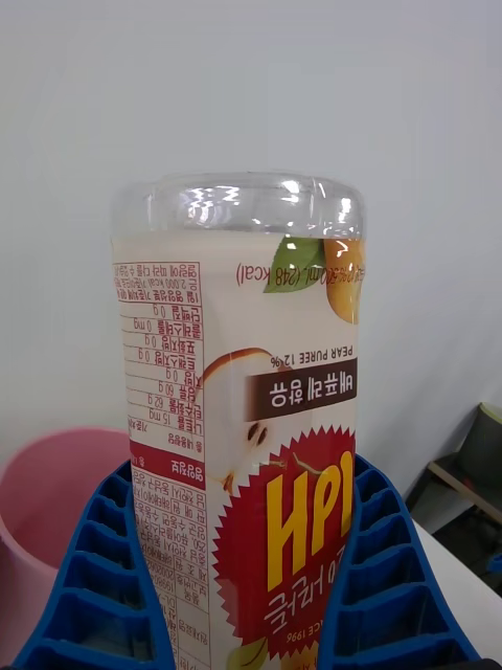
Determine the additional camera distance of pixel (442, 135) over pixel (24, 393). 8.5 in
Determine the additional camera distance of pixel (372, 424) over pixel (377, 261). 9.2 in
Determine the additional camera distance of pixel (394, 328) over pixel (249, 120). 13.0 in
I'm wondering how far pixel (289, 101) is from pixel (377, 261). 11.6 in
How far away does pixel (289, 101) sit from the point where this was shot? 18.0 in
